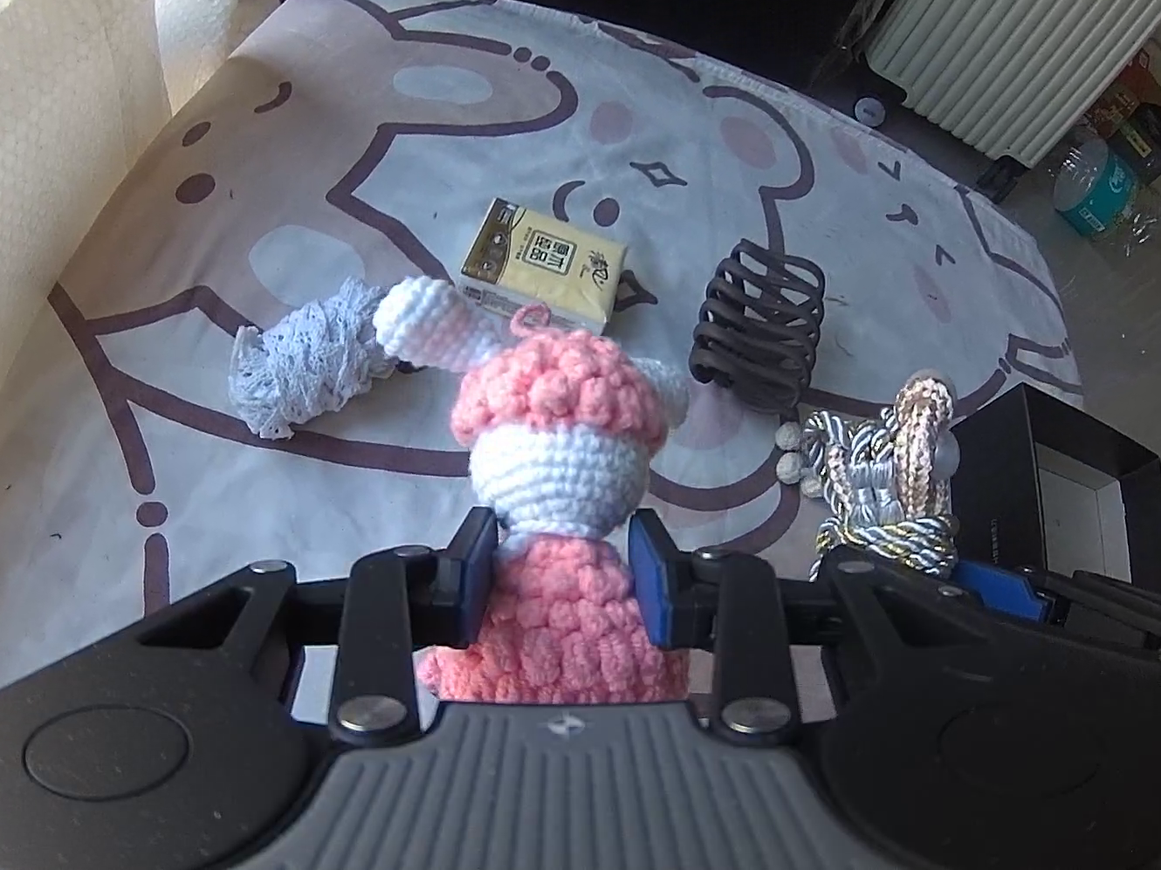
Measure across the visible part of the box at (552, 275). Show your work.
True size ≈ 7.4 cm
Opposite edges: (470, 245), (614, 298)
Apparent size = √((614 - 470)² + (298 - 245)²) = 153 px
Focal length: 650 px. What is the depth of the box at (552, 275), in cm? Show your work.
Distance = focal length · true size / apparent size = 650 · 7.4 / 153 = 31.4 cm
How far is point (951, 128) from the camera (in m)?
0.805
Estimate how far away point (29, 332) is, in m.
0.261
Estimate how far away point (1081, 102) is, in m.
0.672
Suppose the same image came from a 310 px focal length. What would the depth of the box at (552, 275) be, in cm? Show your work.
Distance = focal length · true size / apparent size = 310 · 7.4 / 153 = 15.0 cm
